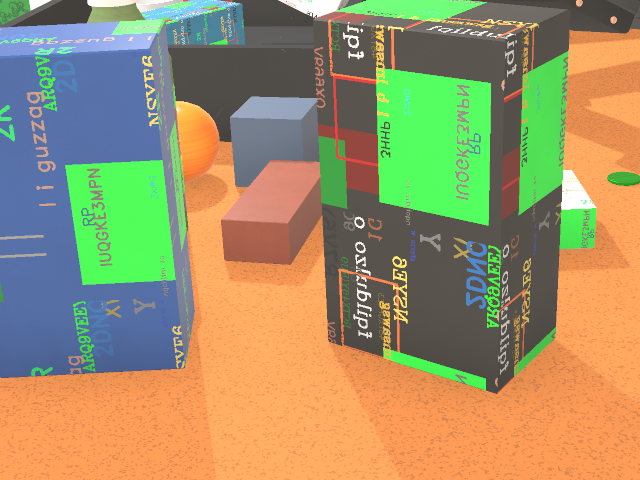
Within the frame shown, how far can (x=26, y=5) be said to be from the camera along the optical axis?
3267mm

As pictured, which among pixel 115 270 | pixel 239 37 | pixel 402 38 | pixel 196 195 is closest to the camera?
pixel 402 38

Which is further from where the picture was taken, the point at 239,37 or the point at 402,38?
the point at 239,37

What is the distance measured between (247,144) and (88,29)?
0.248 meters

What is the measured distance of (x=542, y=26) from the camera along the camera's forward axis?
0.467 m

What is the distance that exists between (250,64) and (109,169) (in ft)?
1.163

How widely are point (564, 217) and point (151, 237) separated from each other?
0.256m

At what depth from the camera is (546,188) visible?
19.89 inches

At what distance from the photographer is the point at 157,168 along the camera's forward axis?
1.641 ft

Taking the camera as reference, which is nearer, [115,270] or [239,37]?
[115,270]

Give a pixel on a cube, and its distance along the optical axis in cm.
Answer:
[272, 134], 75.0 cm

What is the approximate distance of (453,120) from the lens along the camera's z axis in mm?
469

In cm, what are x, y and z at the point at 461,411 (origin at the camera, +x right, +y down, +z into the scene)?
(6.4, 7.7, 49.6)

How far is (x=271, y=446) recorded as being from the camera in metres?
0.478

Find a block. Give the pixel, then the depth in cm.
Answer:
[274, 214], 65.1 cm

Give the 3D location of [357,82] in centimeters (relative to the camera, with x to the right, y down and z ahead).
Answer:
(1.7, -7.0, 49.2)

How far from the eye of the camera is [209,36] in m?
0.951

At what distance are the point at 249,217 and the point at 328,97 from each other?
0.160 m

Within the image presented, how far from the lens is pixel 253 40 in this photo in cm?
116.5
